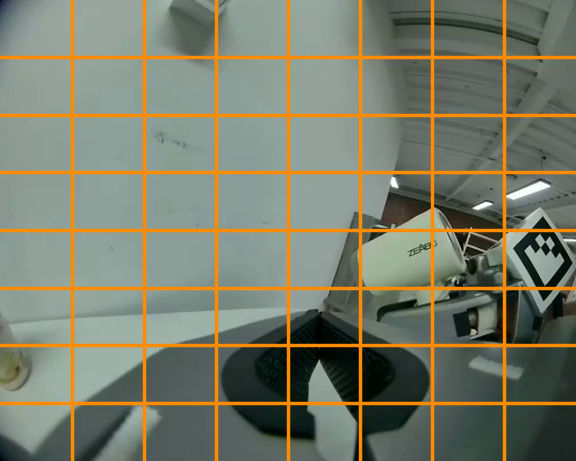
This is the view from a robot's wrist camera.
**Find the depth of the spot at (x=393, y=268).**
5.3 in.

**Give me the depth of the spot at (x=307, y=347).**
3.6 in.

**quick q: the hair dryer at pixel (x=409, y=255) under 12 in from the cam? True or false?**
True.

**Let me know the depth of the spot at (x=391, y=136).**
52.1 in.

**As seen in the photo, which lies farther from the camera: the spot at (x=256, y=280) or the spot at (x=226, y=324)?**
The spot at (x=256, y=280).

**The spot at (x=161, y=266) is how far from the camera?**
12.0 in.

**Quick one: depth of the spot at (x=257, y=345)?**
2.8 in.

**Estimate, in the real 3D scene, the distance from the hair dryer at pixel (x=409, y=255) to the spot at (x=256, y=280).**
18.5 in.

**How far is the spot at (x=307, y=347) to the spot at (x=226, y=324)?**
11.8 in.

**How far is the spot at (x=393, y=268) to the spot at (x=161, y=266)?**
15.3 in.

